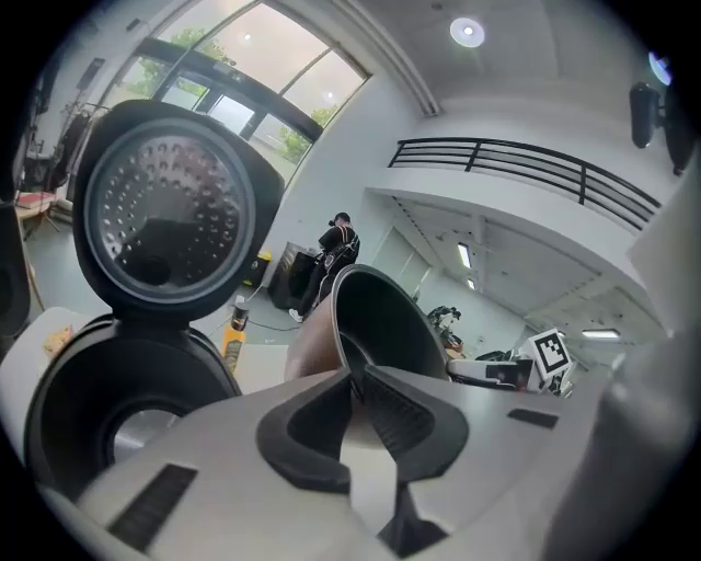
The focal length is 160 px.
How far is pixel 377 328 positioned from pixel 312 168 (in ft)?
9.297

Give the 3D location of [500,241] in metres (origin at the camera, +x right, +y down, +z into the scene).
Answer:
(2.393, -0.710, 2.161)

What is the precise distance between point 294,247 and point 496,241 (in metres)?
3.218

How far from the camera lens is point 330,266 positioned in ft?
6.051

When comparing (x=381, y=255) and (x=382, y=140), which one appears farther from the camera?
(x=381, y=255)

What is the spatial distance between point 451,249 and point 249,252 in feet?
15.523

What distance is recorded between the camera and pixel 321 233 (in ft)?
9.367

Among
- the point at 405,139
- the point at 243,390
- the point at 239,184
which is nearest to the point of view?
the point at 239,184

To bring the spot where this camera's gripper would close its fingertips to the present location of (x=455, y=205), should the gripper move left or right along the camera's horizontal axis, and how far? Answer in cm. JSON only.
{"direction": "right", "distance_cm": 128.0}

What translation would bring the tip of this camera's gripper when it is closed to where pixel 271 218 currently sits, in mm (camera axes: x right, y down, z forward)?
(-116, -139, 83)

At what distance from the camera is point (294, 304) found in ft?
7.458

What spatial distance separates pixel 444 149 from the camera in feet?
6.814

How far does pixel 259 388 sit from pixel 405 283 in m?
5.402

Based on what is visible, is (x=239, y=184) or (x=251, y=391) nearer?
(x=239, y=184)

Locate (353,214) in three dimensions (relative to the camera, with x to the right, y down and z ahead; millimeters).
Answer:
(-22, -1356, 3035)

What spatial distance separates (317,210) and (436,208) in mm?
2098

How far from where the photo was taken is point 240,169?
0.142 meters

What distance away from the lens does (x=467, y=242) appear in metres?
3.003

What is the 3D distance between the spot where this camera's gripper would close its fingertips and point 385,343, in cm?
17.5

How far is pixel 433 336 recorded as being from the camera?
26.2 centimetres

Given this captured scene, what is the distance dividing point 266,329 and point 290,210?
1815mm

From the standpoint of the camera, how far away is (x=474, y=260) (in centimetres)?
346.5

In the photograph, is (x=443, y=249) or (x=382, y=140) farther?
(x=443, y=249)

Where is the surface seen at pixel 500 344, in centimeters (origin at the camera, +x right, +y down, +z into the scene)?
(475.4, 196.1, 420.1)

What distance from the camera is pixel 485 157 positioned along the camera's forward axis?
5.242 ft

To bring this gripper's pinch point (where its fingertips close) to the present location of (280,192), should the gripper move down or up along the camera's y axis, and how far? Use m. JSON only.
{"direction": "up", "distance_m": 0.170}

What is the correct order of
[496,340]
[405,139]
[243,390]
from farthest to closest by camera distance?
[496,340] > [405,139] > [243,390]
